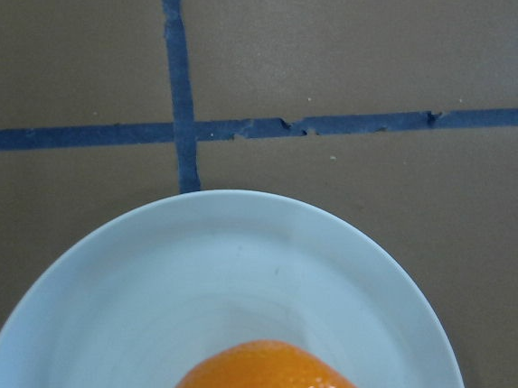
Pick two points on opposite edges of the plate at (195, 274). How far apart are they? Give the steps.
Real size ≈ 16.4 cm
Opposite edges: (19, 303), (428, 303)
Size in pixels = 428 − 19 = 409 px
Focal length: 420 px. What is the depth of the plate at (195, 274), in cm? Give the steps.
Depth = focal length × real size / size in pixels = 420 × 16.4 / 409 = 16.8 cm
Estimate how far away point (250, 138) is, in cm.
19.9
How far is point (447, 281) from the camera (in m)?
0.20
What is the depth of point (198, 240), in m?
0.18
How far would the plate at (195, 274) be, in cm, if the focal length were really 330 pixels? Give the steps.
Depth = focal length × real size / size in pixels = 330 × 16.4 / 409 = 13.2 cm
